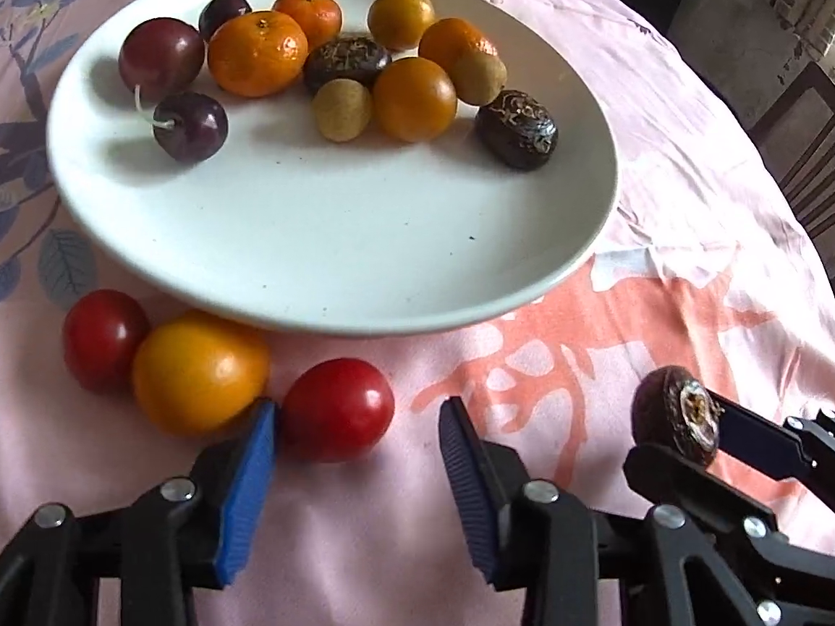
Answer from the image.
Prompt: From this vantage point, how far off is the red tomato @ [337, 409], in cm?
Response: 11.4 cm

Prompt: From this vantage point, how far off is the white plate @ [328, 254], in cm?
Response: 15.5 cm

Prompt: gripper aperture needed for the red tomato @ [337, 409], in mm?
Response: 31 mm

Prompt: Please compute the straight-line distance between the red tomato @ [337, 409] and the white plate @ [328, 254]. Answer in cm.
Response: 6.0 cm

